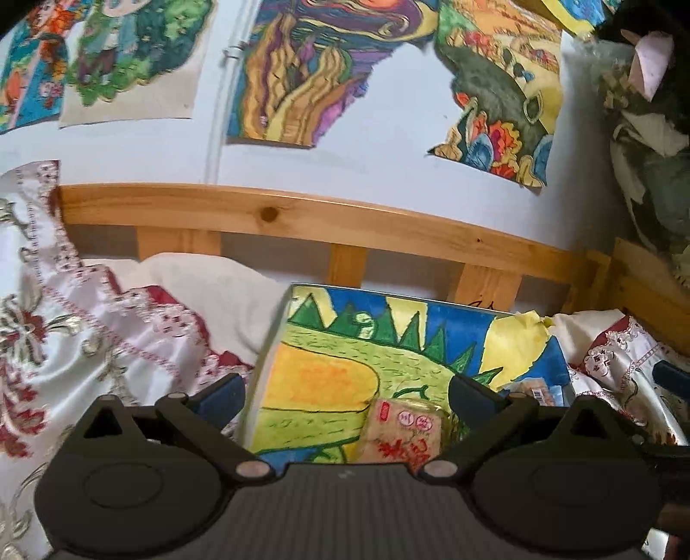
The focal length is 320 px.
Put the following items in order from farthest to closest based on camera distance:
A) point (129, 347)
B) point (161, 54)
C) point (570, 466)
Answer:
point (161, 54) → point (129, 347) → point (570, 466)

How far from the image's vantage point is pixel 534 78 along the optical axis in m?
0.375

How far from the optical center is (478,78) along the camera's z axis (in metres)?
0.376

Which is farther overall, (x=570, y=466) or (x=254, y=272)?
(x=254, y=272)

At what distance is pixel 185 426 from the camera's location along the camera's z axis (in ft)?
0.251

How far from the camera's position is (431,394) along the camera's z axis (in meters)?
0.325

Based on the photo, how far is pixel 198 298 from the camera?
0.333m

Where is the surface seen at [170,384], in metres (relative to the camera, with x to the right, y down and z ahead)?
(-0.162, 0.078, 0.253)

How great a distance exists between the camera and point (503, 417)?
0.258 feet

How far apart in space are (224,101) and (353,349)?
1.211 feet

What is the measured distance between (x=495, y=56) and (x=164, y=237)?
1.836ft

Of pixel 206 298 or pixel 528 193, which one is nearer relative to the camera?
pixel 206 298

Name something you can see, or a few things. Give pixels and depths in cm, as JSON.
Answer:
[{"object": "painted board", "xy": [328, 379], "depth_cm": 32.6}]

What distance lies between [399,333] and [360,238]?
0.127 meters

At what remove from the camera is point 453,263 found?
1.445 ft

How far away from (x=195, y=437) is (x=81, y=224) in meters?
0.439

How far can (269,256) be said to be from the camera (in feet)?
1.300

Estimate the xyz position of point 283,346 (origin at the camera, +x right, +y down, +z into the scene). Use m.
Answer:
(-0.072, 0.053, 0.352)
